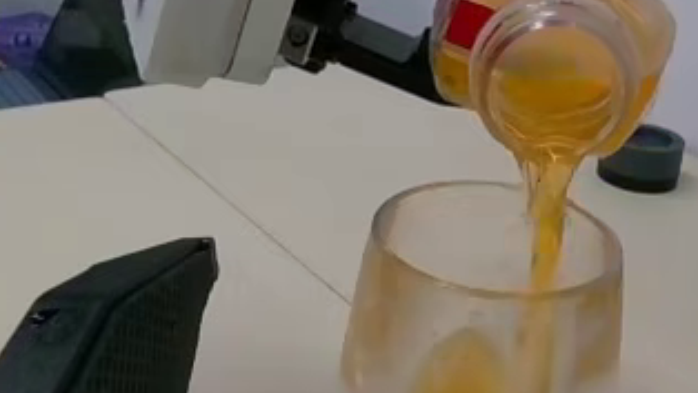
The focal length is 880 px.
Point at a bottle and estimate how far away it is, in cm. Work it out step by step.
Pixel: (545, 47)
Endpoints: (432, 28), (653, 95)
Size in the image = √((653 − 432)² + (95 − 28)²) = 231 px
Physical size ≈ 6.0 cm
Depth = focal length × physical size / size in the image = 880 × 6.0 / 231 = 22.9 cm
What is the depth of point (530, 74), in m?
0.213
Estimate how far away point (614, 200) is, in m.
0.668
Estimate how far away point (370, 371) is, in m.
0.224
